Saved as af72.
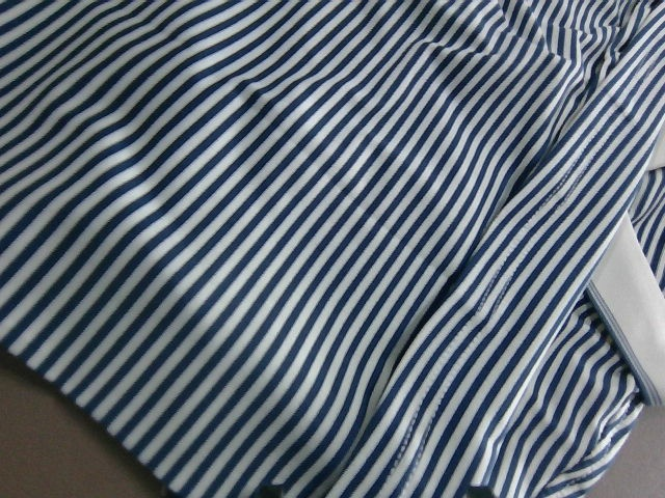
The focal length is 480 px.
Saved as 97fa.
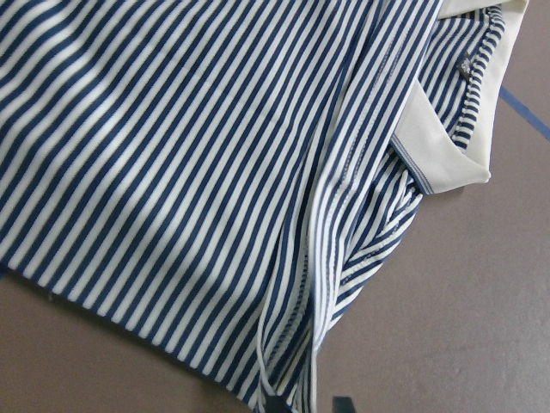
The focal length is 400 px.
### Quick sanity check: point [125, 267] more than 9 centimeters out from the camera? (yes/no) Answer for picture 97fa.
yes

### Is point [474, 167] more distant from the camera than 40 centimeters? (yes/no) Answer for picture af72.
no

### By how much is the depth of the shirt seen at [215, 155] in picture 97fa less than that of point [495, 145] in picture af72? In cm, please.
3.2 centimeters

